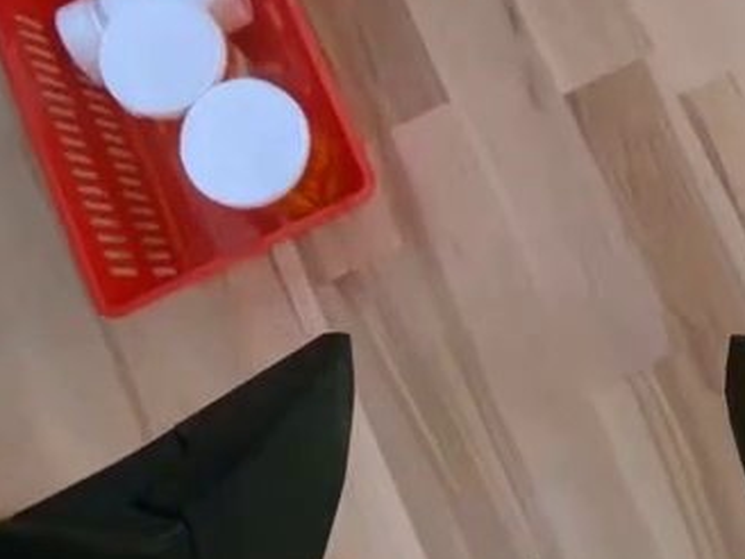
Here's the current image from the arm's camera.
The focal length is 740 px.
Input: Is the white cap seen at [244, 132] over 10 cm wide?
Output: nope
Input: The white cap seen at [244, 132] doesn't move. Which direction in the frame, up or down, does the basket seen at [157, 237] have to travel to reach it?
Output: up
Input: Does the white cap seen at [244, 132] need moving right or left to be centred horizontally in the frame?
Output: right
